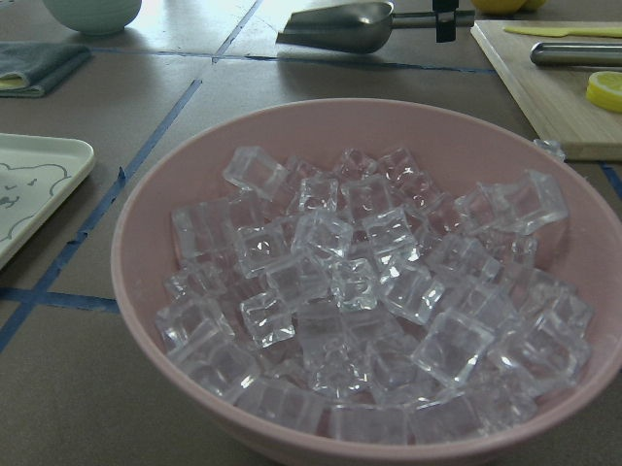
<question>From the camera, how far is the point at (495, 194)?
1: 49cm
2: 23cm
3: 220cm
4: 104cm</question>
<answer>2: 23cm</answer>
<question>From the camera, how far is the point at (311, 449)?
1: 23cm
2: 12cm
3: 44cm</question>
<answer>2: 12cm</answer>
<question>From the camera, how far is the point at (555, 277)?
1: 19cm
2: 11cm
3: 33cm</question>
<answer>1: 19cm</answer>
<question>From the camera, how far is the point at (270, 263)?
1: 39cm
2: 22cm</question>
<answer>2: 22cm</answer>
